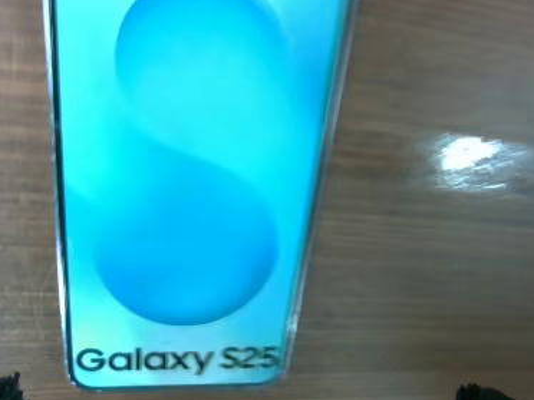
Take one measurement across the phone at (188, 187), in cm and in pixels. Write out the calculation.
Real span ≈ 6.9 cm
Edges: (56, 187), (316, 187)
Span in pixels = 316 - 56 = 260 px
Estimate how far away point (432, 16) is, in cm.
12.4
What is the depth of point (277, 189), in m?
0.128
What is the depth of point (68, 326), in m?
0.134
